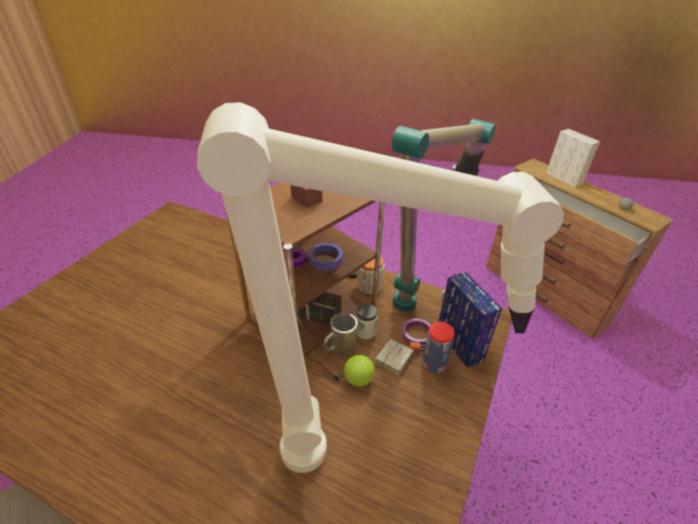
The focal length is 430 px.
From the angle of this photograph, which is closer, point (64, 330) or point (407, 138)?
point (407, 138)

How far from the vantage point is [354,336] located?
123.4cm

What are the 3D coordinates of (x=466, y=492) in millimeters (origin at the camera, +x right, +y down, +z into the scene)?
(264, 518, 976)

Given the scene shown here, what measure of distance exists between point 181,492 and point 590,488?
1.549 m

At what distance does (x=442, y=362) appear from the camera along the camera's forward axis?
1.190 metres

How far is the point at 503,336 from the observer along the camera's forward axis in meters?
1.333

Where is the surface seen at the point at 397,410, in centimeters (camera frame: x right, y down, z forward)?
(12.6, 38.6, 113.1)

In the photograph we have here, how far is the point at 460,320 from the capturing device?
120.8cm

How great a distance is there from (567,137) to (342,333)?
158.4cm

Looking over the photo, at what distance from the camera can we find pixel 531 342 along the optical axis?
225.5 cm

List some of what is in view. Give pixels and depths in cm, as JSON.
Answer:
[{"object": "box", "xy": [322, 308], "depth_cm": 129.7}, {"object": "jar", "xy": [438, 347], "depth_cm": 114.7}]

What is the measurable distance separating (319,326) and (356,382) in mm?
248

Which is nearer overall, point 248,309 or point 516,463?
point 248,309

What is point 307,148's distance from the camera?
21.39 inches

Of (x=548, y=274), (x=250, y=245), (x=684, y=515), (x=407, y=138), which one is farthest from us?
(x=548, y=274)

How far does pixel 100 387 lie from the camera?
1.164 meters

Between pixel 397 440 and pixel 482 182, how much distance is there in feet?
2.319

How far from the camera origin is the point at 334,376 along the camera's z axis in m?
1.190
